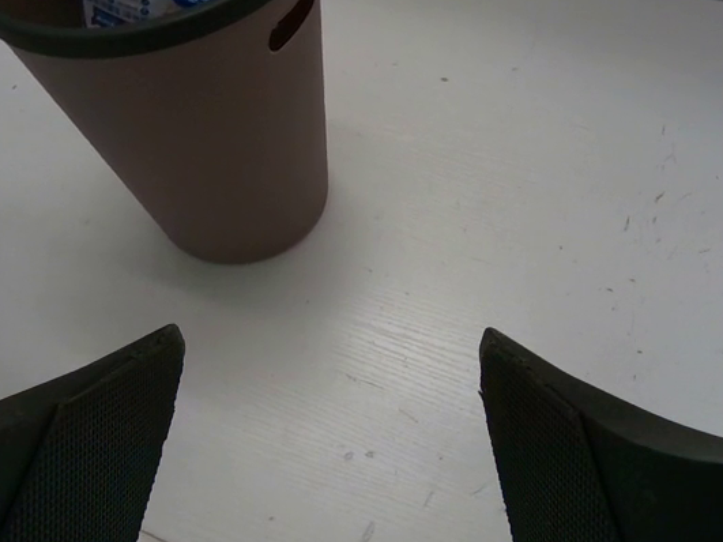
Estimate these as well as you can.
[request] How far away from the viewer does the bin seen at [217, 138] sit (cm)?
[reply] Maybe 30.5 cm.
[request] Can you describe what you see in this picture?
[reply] I see my two dark, textured gripper fingers above a scuffed white surface, with a brownish, dark-rimmed bin standing near the top left.
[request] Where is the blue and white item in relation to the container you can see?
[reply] The blue and white item is inside the container.
